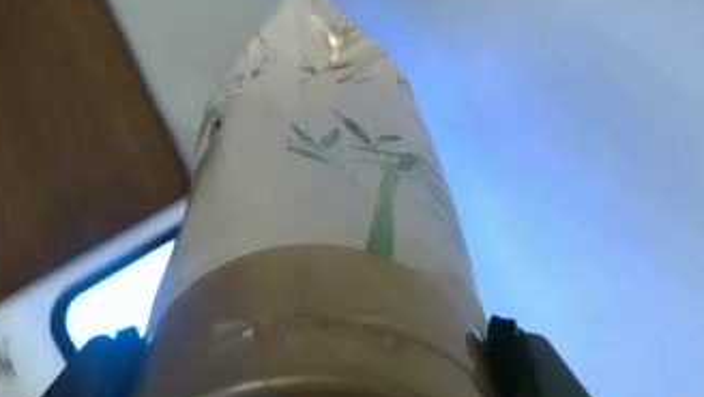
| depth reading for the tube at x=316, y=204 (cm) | 10.4 |
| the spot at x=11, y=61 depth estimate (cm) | 37.2 |
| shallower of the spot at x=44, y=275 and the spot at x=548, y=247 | spot at x=548, y=247 |
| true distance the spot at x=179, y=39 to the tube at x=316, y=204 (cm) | 29.7 |
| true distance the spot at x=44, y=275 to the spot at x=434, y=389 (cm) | 31.2 |
